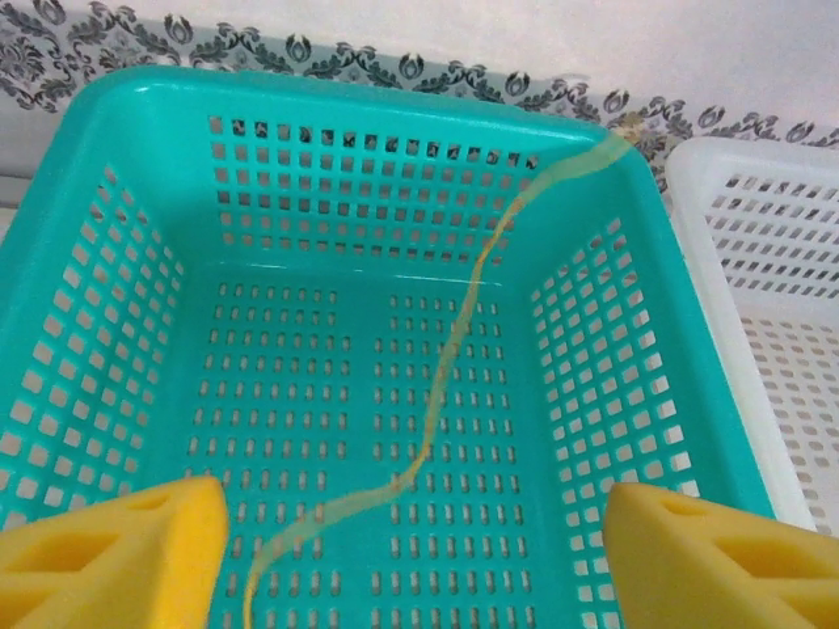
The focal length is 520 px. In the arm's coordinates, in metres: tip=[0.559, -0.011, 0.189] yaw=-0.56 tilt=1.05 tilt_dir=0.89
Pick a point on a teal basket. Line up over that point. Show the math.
Teal basket: pixel (237, 254)
Going straight down, the gripper lands at: (340, 592)
Offset right in the image ≈ -0.073 m
Offset up in the image ≈ 0.169 m
Image right, in the arm's axes = (cos(yaw), sin(yaw)) = (cos(-0.56), sin(-0.56)) = (0.847, -0.531)
Image up, in the arm's axes = (-sin(yaw), cos(yaw)) = (0.531, 0.847)
Move = offset right × image right + offset up × image up = -0.073 × (0.847, -0.531) + 0.169 × (0.531, 0.847) = (0.028, 0.182) m
Target = tip + move = (0.559, -0.011) + (0.028, 0.182) = (0.587, 0.171) m
Distance to move = √(0.028² + 0.182²) = 0.184 m
Lined up to begin with (within 0.02 m)? 0.184 ≥ 0.02, so no
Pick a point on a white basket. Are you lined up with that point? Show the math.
White basket: pixel (764, 197)
Going straight down, the gripper lands at: (340, 592)
Offset right in the image ≈ 0.220 m
Offset up in the image ≈ 0.198 m
Image right, in the arm's axes = (cos(yaw), sin(yaw)) = (cos(-0.56), sin(-0.56)) = (0.847, -0.531)
Image up, in the arm's axes = (-sin(yaw), cos(yaw)) = (0.531, 0.847)
Move = offset right × image right + offset up × image up = 0.220 × (0.847, -0.531) + 0.198 × (0.531, 0.847) = (0.291, 0.051) m
Target = tip + move = (0.559, -0.011) + (0.291, 0.051) = (0.850, 0.040) m
Distance to move = √(0.291² + 0.051²) = 0.295 m
Lined up (within 0.02 m)? 0.295 ≥ 0.02, so no
